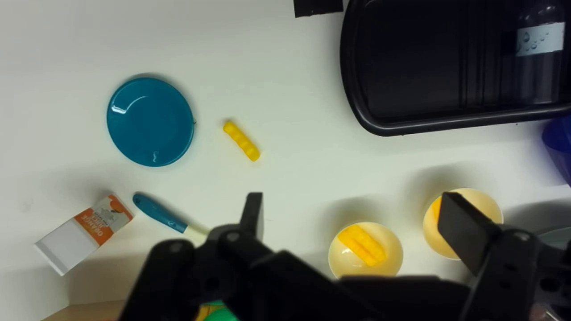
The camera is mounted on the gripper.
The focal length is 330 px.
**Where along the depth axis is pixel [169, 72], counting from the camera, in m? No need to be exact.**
0.36 meters

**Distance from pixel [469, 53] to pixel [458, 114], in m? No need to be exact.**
0.06 meters

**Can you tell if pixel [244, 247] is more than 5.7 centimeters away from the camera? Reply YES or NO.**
YES

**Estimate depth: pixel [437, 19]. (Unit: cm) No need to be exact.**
33 centimeters

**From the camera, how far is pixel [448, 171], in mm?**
371 millimeters

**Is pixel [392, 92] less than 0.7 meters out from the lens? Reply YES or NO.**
YES

